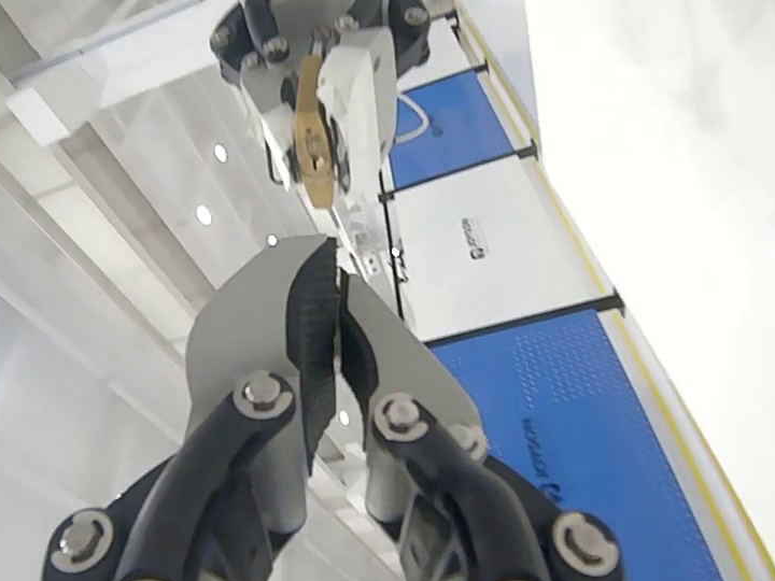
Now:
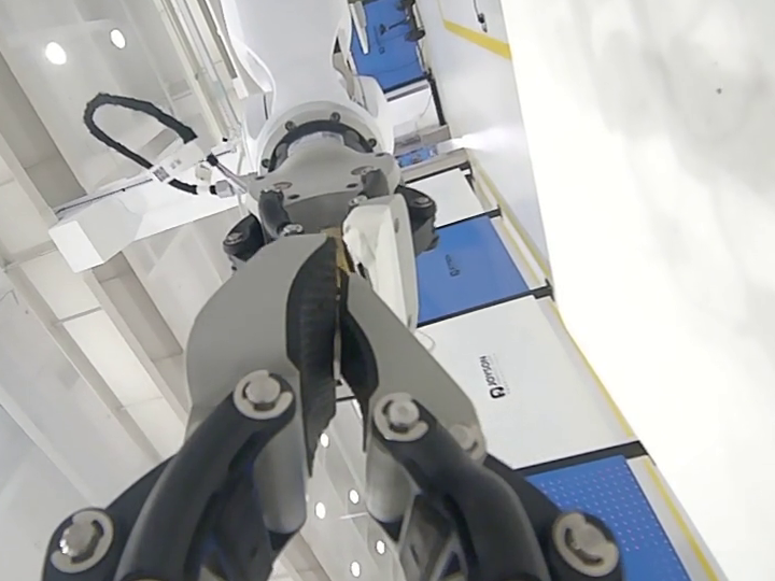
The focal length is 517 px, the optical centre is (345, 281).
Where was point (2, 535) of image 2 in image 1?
[10, 405]
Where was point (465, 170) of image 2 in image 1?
[451, 20]
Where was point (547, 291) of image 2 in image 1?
[531, 150]
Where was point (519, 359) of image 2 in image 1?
[500, 220]
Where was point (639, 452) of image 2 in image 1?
[612, 305]
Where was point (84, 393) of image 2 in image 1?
[69, 269]
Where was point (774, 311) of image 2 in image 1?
[771, 141]
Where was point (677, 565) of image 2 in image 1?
[638, 406]
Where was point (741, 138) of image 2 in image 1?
out of view
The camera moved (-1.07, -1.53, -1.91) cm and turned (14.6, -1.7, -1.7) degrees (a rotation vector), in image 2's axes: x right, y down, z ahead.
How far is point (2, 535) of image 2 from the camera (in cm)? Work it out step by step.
Match in image 1: (10, 405)
Lens distortion: too large to triangulate
Depth by eye: about 287.7 cm
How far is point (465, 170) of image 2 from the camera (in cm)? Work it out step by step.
Match in image 1: (451, 20)
Lens distortion: small
Corrected for the turn = (451, 20) rotated by (-14.6, 1.7, 1.7) degrees = (462, 171)
Parallax in x = 462 - 465 = -3 px, too small to triangulate
Depth by eye: about 570.4 cm
